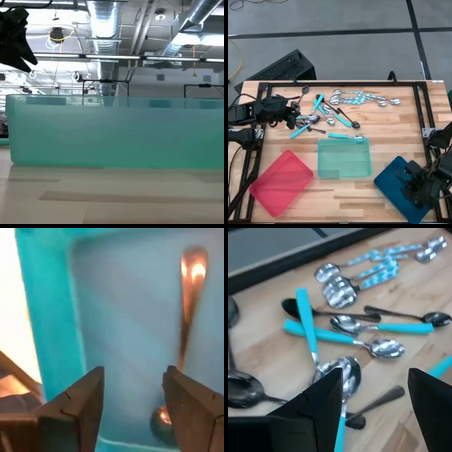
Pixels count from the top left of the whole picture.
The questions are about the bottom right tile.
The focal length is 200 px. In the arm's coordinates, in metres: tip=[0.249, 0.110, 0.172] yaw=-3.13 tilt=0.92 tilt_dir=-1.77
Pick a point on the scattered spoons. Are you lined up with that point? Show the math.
Scattered spoons: pixel (356, 327)
Going straight down, the gripper lands at: (329, 427)
Offset right in the image ≈ 0.031 m
Offset up in the image ≈ 0.153 m
Image right, in the arm's axes = (cos(yaw), sin(yaw)) = (cos(-3.13), sin(-3.13)) = (-1.000, -0.012)
Image up, in the arm's axes = (-sin(yaw), cos(yaw)) = (0.012, -1.000)
Move = offset right · image right + offset up · image up = 0.031 · (-1.000, -0.012) + 0.153 · (0.012, -1.000) = (-0.029, -0.153) m
Goal = tip + move = (0.249, 0.110) + (-0.029, -0.153) = (0.220, -0.043) m
Distance to move = √((-0.029)² + (-0.153)²) = 0.156 m
Lined up (within 0.02 m)? 0.156 ≥ 0.02, so no
